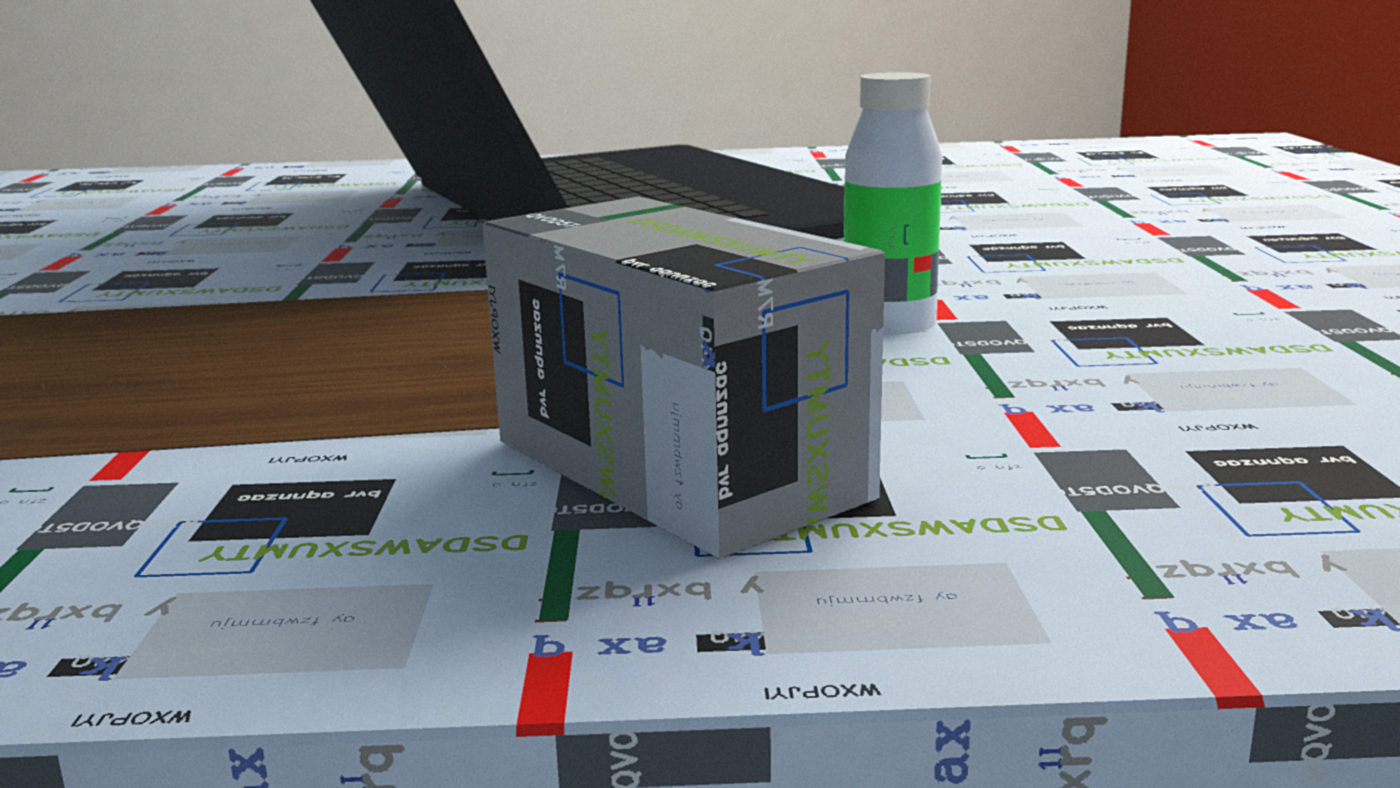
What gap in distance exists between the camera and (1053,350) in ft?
1.795

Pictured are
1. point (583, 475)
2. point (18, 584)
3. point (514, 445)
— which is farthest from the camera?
point (514, 445)

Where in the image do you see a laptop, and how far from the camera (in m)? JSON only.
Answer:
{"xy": [496, 152], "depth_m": 0.703}

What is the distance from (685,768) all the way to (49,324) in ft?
1.533

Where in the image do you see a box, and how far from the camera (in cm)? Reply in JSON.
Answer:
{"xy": [690, 364], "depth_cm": 35.6}

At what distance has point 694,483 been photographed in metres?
0.368

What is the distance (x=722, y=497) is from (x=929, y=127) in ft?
0.855

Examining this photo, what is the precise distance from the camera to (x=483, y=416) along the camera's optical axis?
48.5 cm

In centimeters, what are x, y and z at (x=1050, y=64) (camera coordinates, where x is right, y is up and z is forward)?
(95.3, 89.6, 351.1)

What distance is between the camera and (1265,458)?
43.0 centimetres

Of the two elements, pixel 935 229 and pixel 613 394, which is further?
pixel 935 229

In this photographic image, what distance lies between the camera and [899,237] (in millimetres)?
561

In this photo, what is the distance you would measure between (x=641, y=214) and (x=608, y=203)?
0.025m

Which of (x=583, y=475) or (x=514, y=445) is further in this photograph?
(x=514, y=445)

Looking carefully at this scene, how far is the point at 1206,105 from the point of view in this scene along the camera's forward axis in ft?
10.906

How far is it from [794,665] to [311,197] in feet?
2.374

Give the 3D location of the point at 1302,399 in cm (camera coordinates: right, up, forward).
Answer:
(22.5, -0.2, 48.3)

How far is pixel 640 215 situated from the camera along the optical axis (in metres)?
0.436

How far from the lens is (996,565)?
36.1 cm
